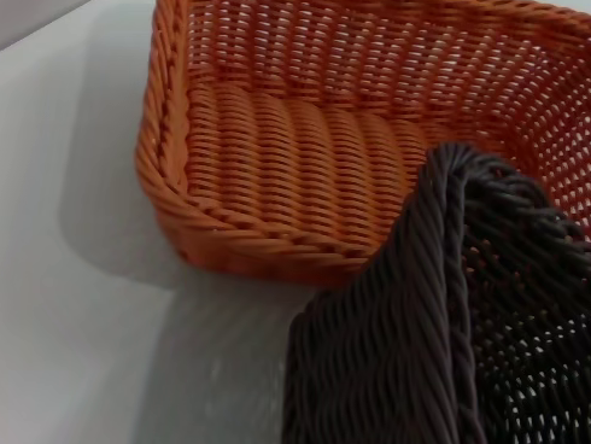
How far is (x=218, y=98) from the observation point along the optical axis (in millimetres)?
456

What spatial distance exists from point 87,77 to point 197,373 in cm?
19.6

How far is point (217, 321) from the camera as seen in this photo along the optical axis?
14.89 inches

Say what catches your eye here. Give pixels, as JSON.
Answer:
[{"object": "brown basket", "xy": [456, 354]}, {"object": "orange basket", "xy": [362, 149]}]

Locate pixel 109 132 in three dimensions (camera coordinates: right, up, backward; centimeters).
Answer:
(-10.9, 5.2, -42.2)

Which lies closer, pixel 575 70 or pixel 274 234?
pixel 274 234

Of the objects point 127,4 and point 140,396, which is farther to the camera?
point 127,4

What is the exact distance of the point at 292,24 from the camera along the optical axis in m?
0.455

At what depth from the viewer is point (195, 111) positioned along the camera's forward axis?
1.439 ft

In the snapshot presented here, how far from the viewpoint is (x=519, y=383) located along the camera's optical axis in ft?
1.215

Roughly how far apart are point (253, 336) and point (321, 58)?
0.194 m

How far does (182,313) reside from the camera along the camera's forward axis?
374mm

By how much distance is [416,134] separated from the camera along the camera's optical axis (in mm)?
509

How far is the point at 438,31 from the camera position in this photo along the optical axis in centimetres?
47.7

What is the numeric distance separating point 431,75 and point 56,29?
245 mm

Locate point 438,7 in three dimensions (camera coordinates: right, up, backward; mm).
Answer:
(89, 135, -466)
